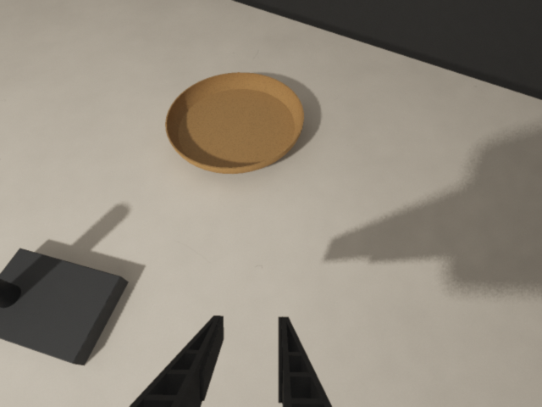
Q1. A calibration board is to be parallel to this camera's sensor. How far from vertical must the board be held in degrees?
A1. around 58 degrees

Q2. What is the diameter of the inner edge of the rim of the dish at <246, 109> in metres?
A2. around 0.106 m

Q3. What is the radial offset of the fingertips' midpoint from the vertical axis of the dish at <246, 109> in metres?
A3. around 0.165 m

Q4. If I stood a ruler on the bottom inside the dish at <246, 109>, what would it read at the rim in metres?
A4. around 0.012 m

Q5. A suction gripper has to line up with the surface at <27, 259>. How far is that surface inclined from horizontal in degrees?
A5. around 0 degrees

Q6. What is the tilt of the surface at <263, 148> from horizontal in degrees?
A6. around 0 degrees

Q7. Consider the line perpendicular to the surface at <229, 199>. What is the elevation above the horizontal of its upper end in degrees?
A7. around 90 degrees

